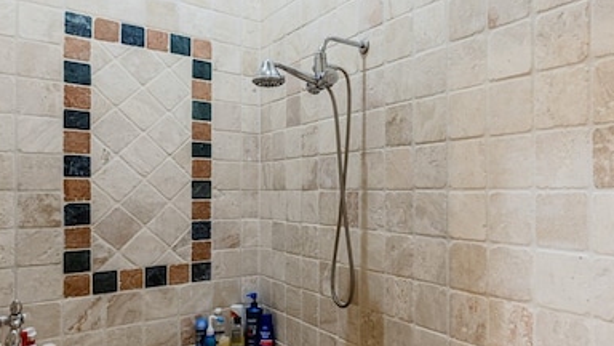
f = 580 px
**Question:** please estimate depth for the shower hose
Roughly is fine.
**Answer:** 1.9 m

